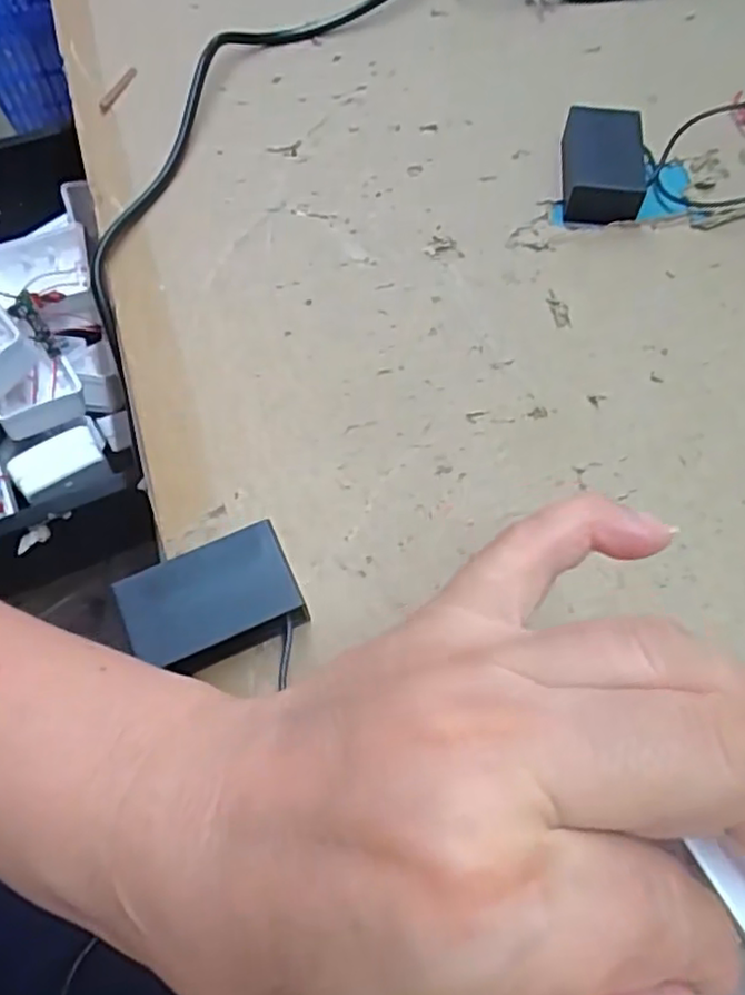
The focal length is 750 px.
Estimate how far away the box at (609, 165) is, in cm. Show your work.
Edge pixels: (603, 108), (603, 225)
Actual size ≈ 4.7 cm
Size in pixels = 225 - 108 = 117 px
Distance from the camera = focal length * actual size / size in pixels = 750 * 4.7 / 117 = 30.1 cm
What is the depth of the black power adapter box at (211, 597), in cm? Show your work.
Edge pixels: (127, 639), (291, 568)
Actual size ≈ 5.1 cm
Size in pixels = sqrt((291 - 127)^2 + (639 - 568)^2) = 179 px
Distance from the camera = focal length * actual size / size in pixels = 750 * 5.1 / 179 = 21.4 cm
